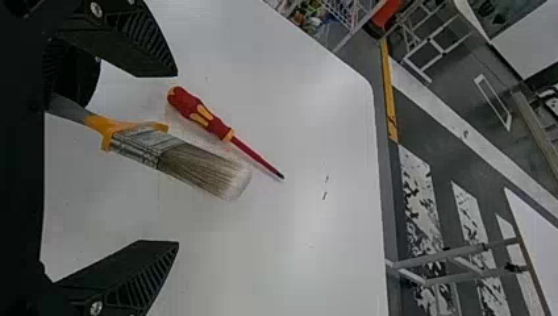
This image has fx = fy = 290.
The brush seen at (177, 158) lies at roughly 0.194 metres from the camera.
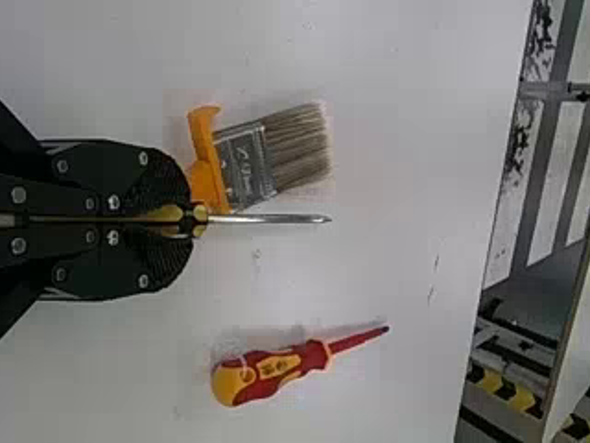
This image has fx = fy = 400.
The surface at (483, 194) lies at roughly 0.485 metres from the camera.
